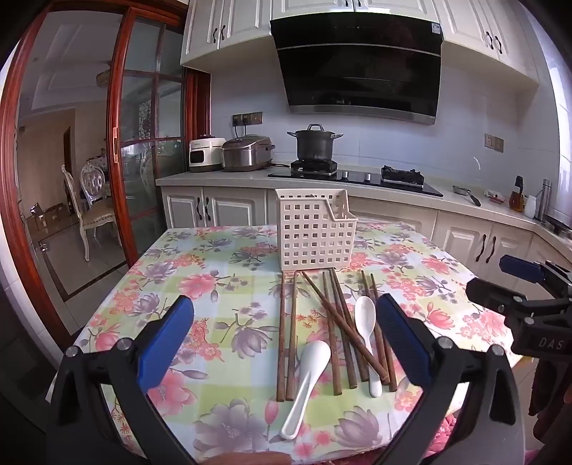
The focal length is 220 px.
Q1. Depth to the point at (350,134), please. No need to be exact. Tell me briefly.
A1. It's 49 inches away.

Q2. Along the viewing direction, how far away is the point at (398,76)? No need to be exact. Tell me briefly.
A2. It's about 33 inches away.

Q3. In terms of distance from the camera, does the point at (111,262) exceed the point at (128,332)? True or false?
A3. true

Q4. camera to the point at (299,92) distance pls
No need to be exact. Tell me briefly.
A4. Roughly 44 inches from the viewpoint.

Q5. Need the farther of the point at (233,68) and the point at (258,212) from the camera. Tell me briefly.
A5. The point at (233,68).

